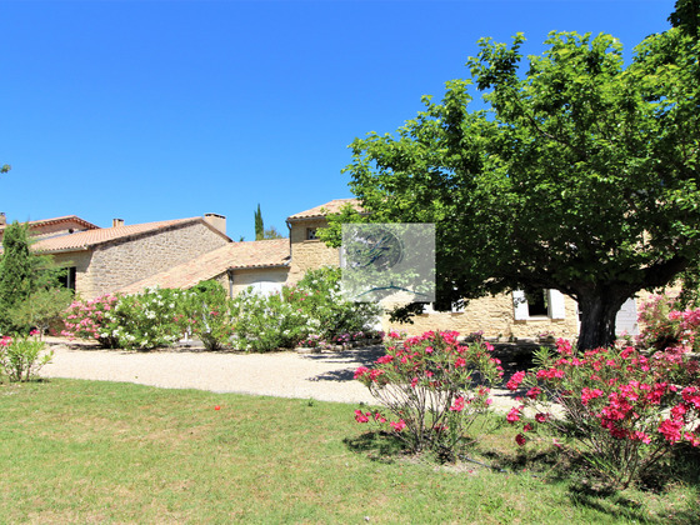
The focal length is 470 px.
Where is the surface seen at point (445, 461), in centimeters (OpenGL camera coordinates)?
(86, -178, -418)

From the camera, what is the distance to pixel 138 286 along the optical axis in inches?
820

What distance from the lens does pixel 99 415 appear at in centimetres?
625

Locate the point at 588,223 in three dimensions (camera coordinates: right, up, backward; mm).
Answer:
(3566, 589, -6832)

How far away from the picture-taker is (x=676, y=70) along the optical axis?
6289 mm

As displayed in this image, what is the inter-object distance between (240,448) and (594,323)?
23.4 feet

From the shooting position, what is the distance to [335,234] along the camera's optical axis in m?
9.74

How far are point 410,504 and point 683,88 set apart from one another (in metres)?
6.19

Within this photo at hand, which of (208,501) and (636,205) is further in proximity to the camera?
(636,205)

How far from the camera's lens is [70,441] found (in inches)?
200

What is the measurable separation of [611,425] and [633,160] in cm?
414

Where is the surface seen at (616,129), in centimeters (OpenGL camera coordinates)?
(373, 186, -635)

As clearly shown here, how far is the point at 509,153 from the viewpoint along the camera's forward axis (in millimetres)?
7494

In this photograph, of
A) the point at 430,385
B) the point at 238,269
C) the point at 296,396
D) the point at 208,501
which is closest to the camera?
the point at 208,501

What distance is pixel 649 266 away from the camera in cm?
868

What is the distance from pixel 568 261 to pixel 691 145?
8.62 feet

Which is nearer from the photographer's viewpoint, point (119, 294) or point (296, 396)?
point (296, 396)

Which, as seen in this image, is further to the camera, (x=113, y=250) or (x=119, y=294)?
(x=113, y=250)

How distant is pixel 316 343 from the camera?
45.9 ft

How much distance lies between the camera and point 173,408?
6.57 m

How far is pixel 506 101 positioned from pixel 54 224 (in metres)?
27.3

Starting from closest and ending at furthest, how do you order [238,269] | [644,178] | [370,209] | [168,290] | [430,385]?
1. [430,385]
2. [644,178]
3. [370,209]
4. [168,290]
5. [238,269]

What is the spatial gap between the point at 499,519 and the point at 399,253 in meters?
7.25
